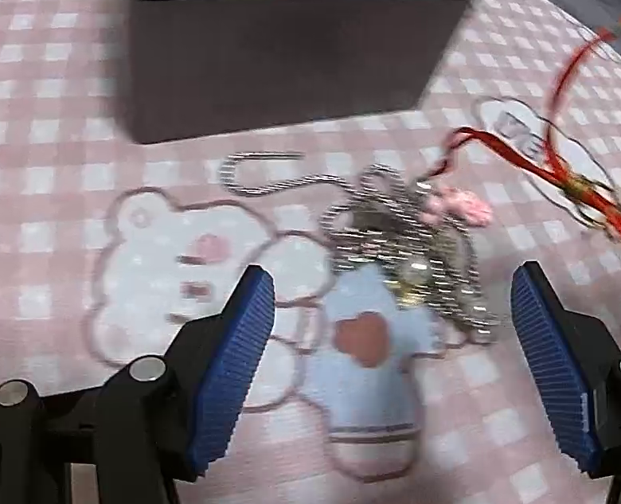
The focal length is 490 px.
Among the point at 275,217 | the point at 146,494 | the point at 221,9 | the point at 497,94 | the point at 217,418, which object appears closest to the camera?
the point at 146,494

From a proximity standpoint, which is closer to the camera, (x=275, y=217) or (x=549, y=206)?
(x=275, y=217)

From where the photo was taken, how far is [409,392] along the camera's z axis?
158mm

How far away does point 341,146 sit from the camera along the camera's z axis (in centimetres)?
20.5

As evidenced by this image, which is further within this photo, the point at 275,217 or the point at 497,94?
the point at 497,94

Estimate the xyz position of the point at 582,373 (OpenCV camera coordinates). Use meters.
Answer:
(0.046, 0.023, 0.075)

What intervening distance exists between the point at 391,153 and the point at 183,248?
10.0cm

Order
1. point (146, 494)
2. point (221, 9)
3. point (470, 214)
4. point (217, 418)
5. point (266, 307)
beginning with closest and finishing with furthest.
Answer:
point (146, 494) < point (217, 418) < point (266, 307) < point (221, 9) < point (470, 214)

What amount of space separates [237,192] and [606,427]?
0.147 m

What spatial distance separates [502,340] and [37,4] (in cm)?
26.7

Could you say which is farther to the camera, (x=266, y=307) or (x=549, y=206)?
(x=549, y=206)

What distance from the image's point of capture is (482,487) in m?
0.144

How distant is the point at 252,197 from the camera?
183mm

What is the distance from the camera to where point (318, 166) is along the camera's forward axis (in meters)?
0.198

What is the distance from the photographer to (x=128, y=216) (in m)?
0.166

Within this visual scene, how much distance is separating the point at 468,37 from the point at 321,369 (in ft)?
0.752

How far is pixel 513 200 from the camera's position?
213mm

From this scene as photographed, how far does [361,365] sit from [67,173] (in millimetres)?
125

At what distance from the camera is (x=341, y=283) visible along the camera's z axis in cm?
17.4

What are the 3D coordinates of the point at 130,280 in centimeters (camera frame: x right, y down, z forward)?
(-5.9, 1.1, 15.6)

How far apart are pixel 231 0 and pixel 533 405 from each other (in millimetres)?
174

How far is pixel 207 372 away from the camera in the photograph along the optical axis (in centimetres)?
8.6

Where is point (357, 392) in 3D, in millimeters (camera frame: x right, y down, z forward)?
(14, 46, 155)
